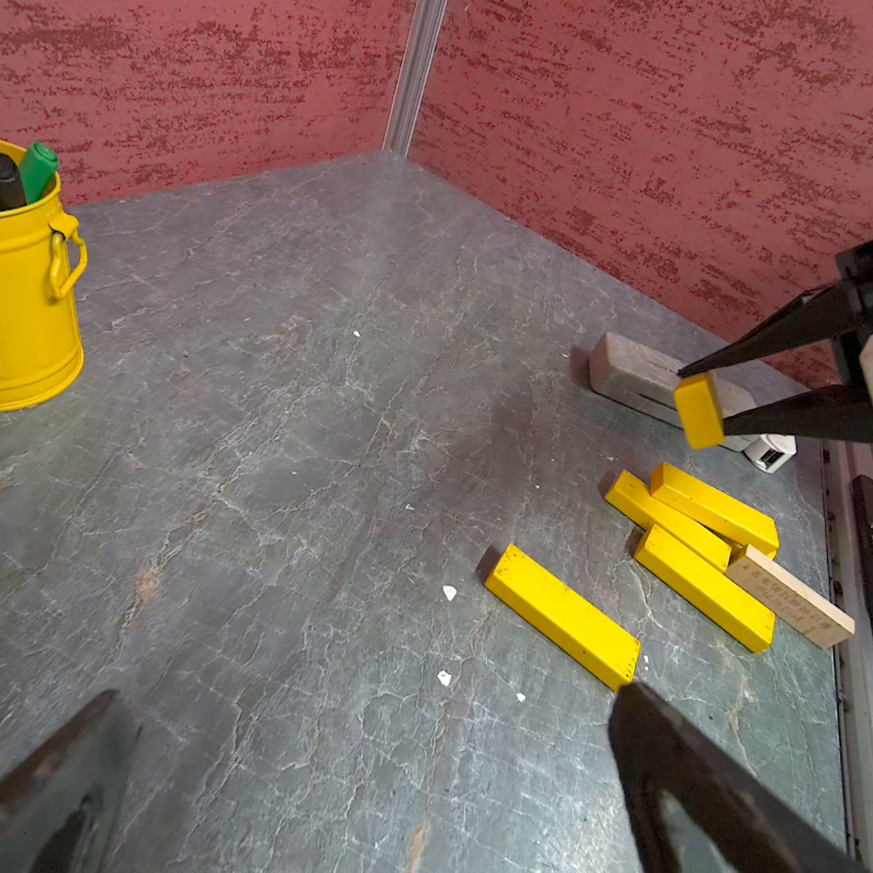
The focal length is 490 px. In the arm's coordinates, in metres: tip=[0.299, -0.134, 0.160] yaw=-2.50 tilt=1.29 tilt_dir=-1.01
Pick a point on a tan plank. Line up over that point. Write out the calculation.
Tan plank: pixel (797, 603)
Where the gripper would land: (285, 850)
Offset right in the picture ≈ 0.353 m
Offset up in the picture ≈ 0.140 m
Picture right, in the arm's axes = (cos(yaw), sin(yaw)) = (cos(-2.50), sin(-2.50)) = (-0.801, -0.598)
Picture up, in the arm's axes = (-sin(yaw), cos(yaw)) = (0.598, -0.801)
Move = offset right × picture right + offset up × picture up = 0.353 × (-0.801, -0.598) + 0.140 × (0.598, -0.801) = (-0.199, -0.323) m
Target = tip + move = (0.299, -0.134) + (-0.199, -0.323) = (0.100, -0.457) m
Distance to move = √((-0.199)² + (-0.323)²) = 0.379 m
Lined up already (within 0.02 m)? 0.379 ≥ 0.02, so no
